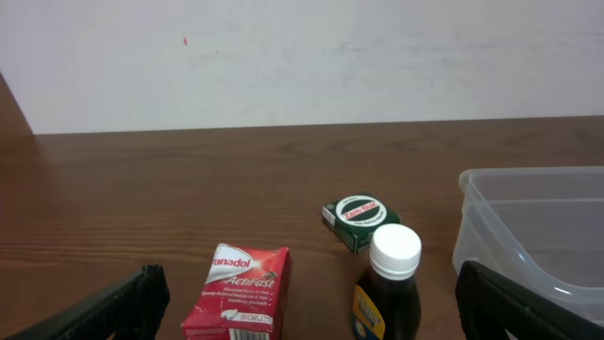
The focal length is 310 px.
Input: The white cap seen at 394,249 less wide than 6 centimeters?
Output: yes
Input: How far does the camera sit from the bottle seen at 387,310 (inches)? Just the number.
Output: 7.8
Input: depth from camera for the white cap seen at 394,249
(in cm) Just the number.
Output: 18.1
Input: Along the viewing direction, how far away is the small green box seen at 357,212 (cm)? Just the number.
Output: 34.4
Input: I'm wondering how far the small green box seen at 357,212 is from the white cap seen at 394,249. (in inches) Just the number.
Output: 6.4
